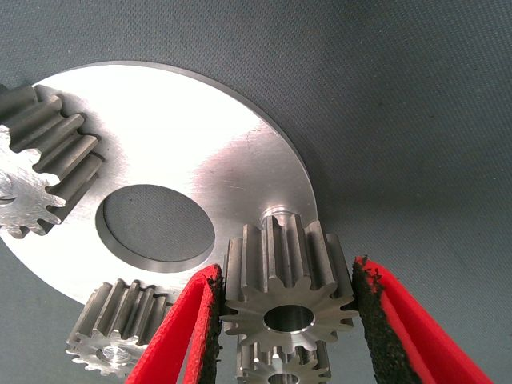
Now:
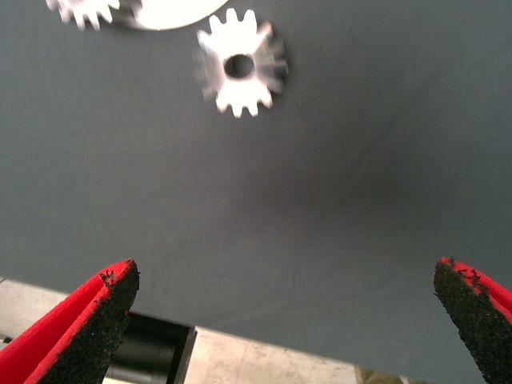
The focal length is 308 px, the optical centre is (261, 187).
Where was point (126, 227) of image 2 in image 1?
out of view
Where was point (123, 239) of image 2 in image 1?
out of view
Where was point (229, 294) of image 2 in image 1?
out of view
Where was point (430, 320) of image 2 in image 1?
out of view
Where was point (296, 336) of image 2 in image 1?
out of view
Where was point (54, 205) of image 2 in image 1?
out of view
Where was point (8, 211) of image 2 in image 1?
out of view
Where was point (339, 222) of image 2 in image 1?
out of view
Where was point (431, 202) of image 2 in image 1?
out of view
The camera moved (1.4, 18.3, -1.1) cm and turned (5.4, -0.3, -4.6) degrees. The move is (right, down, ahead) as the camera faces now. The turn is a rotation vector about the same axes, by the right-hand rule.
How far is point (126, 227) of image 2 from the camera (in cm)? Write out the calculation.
Same point in image 1: out of view, so can't triangulate
Estimated depth ≈ 25.3 cm
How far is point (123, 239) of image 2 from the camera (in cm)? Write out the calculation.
Same point in image 1: out of view, so can't triangulate
Estimated depth ≈ 25.8 cm
